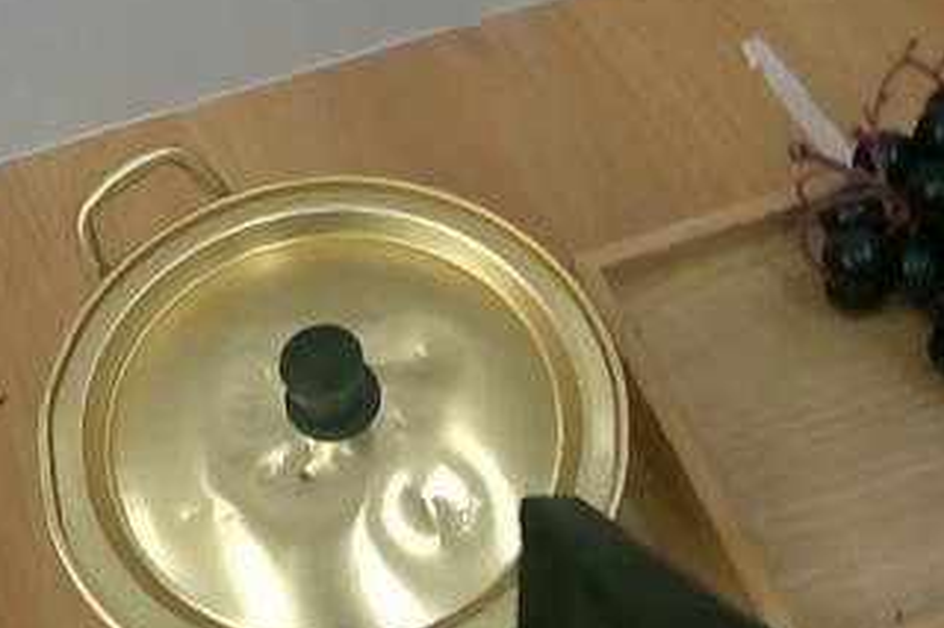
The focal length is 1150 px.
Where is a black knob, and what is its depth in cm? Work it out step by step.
Pixel: (331, 378)
Edge pixels: (330, 325), (330, 440)
Size in pixels = 440 - 325 = 115 px
True size ≈ 3.4 cm
Distance from the camera = focal length × true size / size in pixels = 1150 × 3.4 / 115 = 34.0 cm
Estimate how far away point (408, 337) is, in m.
0.35
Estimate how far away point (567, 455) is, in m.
0.32
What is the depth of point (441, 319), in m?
0.35
